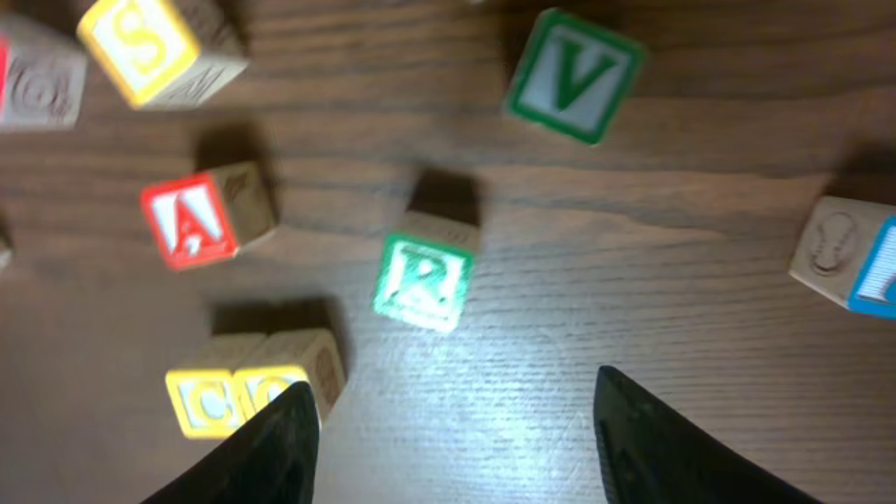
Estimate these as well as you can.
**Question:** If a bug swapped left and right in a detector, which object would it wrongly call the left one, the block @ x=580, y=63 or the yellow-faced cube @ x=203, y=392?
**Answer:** the block

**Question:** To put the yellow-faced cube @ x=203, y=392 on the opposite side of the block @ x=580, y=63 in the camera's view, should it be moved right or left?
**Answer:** right

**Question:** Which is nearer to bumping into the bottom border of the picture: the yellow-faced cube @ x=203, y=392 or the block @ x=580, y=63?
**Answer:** the yellow-faced cube

